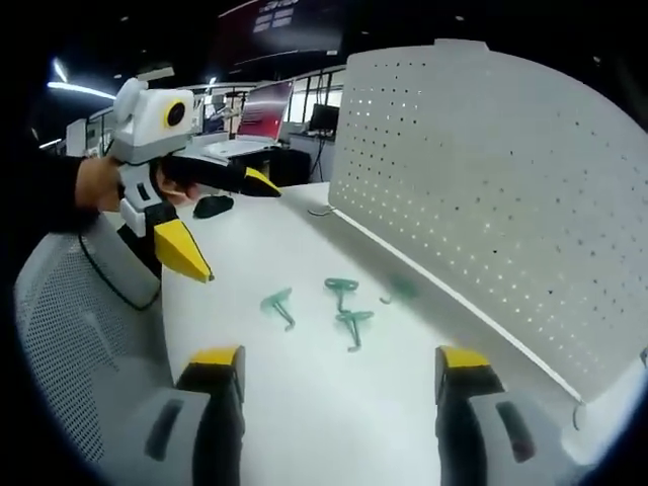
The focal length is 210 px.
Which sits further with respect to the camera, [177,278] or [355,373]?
[177,278]

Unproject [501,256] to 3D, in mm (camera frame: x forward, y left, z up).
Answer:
(221, -216, -11)

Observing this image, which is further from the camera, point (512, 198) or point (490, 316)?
point (490, 316)

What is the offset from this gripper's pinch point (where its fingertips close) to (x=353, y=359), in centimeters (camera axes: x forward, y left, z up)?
(7.3, -0.6, -6.0)

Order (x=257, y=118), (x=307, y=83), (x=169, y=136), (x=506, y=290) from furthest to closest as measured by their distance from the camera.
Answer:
(x=307, y=83) > (x=257, y=118) > (x=506, y=290) > (x=169, y=136)

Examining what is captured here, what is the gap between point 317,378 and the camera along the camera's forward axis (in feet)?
0.585

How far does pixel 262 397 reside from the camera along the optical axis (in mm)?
152

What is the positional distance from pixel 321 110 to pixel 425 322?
9.440ft

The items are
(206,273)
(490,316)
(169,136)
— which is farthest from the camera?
(490,316)

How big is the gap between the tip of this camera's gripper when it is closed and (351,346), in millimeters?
101

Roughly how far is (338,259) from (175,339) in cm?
26.5

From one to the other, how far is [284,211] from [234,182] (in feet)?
0.902

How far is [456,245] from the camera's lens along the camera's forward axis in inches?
10.92

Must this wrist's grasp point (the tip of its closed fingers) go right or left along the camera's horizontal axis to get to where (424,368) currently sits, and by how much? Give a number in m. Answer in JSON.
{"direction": "right", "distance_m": 0.084}

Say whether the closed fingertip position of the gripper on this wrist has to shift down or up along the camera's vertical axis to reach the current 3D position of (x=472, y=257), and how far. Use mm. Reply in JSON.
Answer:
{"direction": "up", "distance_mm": 42}

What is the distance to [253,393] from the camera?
15.3 cm

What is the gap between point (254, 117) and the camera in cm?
67.8

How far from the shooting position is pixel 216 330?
0.660 ft

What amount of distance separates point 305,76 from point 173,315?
5.567 meters

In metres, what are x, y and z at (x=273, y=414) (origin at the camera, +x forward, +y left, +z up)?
(0.139, 0.055, -0.145)

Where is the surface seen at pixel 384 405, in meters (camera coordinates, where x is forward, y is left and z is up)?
(0.158, -0.044, -0.147)

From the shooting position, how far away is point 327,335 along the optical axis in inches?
8.80

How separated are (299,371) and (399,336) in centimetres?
12.1

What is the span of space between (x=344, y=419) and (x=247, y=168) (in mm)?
269

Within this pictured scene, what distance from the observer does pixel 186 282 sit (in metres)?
0.250

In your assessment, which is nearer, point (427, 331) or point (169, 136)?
point (169, 136)

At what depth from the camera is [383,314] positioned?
0.259 m
